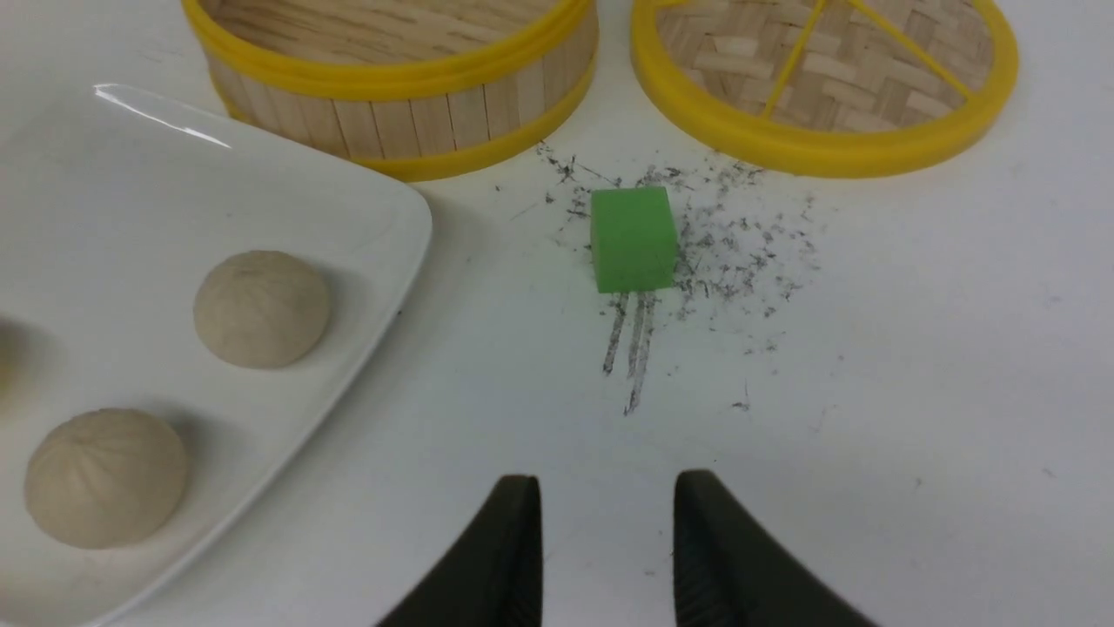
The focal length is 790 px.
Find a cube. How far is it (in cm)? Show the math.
Pixel: (632, 216)
Opposite edges: (630, 189), (637, 291)
Apparent size = √((637 - 630)² + (291 - 189)²) = 102 px
True size ≈ 4.7 cm
Distance from the camera = focal length × true size / apparent size = 790 × 4.7 / 102 = 36.4 cm
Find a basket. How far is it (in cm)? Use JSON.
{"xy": [419, 85], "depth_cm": 36.6}
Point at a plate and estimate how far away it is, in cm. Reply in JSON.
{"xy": [152, 188], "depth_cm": 40.0}
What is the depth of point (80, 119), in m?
0.425
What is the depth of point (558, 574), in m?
0.290
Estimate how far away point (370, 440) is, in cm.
32.3
